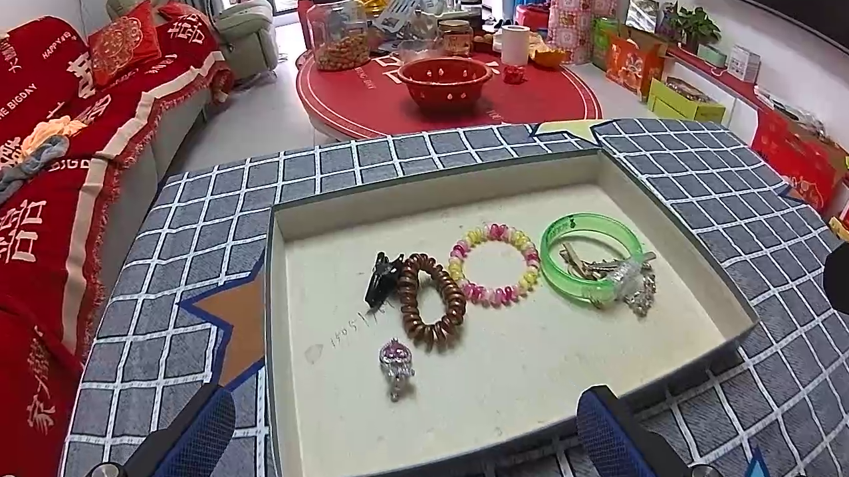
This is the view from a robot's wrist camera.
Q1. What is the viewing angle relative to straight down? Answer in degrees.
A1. about 49°

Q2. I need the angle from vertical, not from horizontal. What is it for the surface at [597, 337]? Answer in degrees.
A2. about 89°

